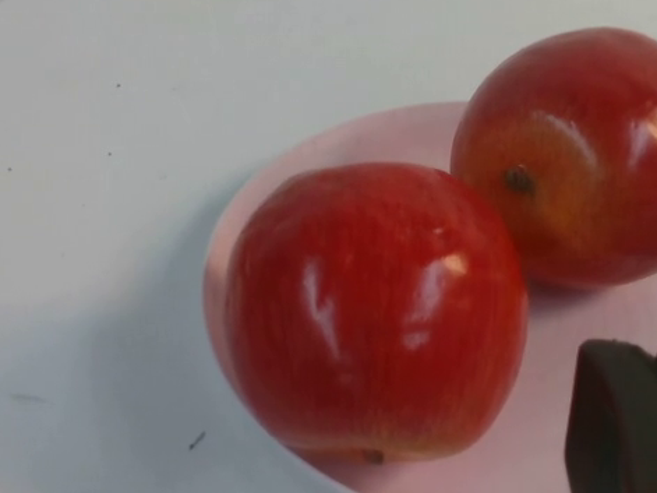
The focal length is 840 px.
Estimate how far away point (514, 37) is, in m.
0.412
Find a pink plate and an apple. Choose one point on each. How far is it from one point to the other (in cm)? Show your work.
Pink plate: at (505, 486), depth: about 23.7 cm
Apple: at (377, 298), depth: about 19.1 cm
Difference in the image plane: about 6.8 cm
Depth difference = 23.7 - 19.1 = 4.6 cm
Distance = sqrt(difference in the image plane^2 + depth difference^2) = sqrt(6.8^2 + 4.6^2) = 8.2 cm
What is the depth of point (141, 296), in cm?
29.4
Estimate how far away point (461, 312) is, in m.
0.195
